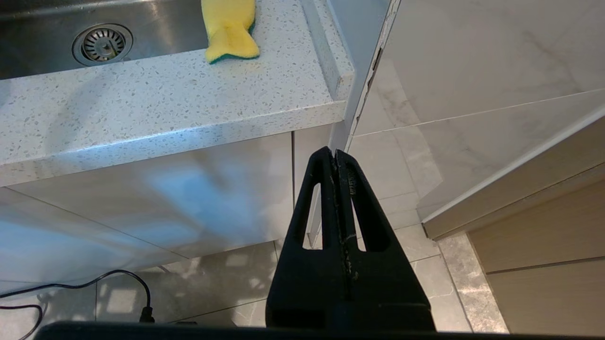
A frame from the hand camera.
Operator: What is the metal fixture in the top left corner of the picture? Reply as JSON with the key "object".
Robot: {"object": "sink"}
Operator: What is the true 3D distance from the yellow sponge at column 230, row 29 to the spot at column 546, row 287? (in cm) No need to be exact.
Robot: 90 centimeters
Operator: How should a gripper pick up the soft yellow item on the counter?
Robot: Pinch it gently around its narrow middle and lift it straight up.
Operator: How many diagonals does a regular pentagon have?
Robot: A regular pentagon has five diagonals.
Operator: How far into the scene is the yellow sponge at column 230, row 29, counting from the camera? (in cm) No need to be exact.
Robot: 32 centimeters
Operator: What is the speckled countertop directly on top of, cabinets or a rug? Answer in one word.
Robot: Cabinets
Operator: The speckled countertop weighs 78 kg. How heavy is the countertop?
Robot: 78 kg
